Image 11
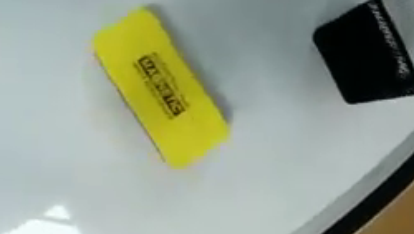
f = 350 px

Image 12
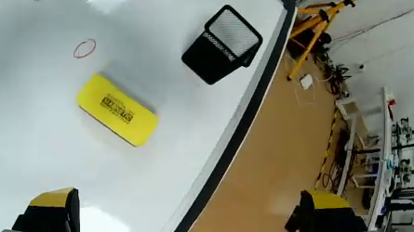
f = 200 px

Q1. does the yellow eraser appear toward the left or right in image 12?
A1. Left

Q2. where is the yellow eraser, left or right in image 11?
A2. Left

